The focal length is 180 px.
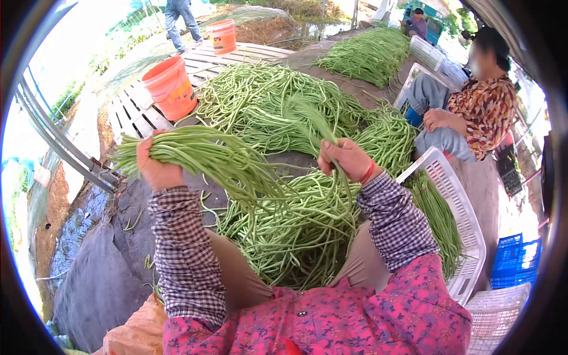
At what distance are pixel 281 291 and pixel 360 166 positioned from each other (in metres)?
0.34

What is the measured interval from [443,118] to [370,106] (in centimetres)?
71.9

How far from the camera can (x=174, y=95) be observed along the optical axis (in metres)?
0.93

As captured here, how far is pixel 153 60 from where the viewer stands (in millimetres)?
2052

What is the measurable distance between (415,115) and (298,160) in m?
0.85

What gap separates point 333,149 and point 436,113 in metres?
0.54

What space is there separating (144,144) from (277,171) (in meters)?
0.61

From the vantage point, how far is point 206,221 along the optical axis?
0.70 metres

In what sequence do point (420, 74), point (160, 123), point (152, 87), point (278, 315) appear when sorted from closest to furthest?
point (278, 315)
point (420, 74)
point (152, 87)
point (160, 123)

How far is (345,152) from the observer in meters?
0.30

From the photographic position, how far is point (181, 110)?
1043 mm

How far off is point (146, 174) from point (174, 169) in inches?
1.95

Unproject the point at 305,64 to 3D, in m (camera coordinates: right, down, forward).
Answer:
(0.222, -0.949, 1.317)

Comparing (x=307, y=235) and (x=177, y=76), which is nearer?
(x=307, y=235)

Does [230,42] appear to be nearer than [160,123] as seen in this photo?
No

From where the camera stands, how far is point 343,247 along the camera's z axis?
53.5cm

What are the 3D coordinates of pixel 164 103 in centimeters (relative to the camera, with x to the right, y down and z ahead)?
(-73.3, -46.2, 92.3)

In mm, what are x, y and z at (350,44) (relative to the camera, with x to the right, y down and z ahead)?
(673, -1237, 1268)

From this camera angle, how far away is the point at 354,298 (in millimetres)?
239

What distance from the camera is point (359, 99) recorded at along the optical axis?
109.2cm

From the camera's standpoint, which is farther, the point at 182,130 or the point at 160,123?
the point at 160,123

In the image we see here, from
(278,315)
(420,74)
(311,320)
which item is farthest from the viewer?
(420,74)

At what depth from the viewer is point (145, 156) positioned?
23.1 cm
